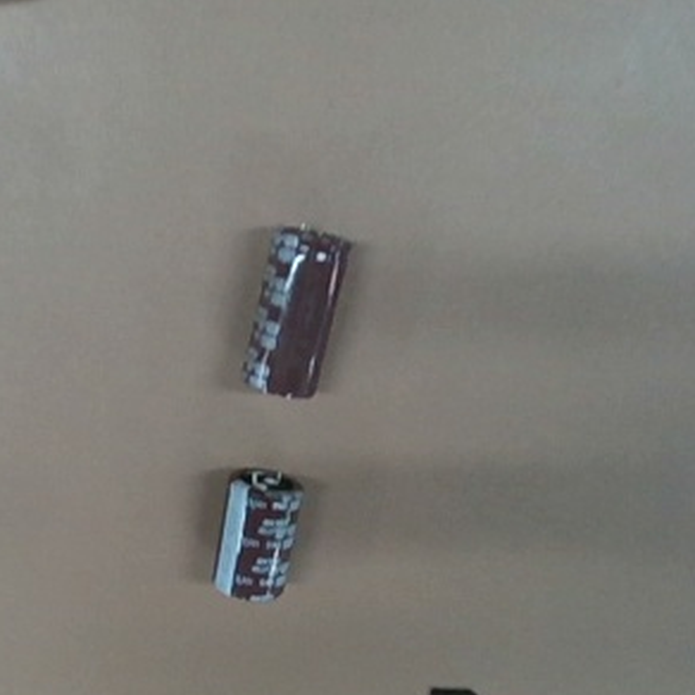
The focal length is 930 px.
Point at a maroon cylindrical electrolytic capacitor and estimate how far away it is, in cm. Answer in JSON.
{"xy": [308, 260], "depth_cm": 33.5}
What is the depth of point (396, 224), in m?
0.360
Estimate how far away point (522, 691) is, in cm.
40.7
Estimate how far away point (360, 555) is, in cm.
39.3
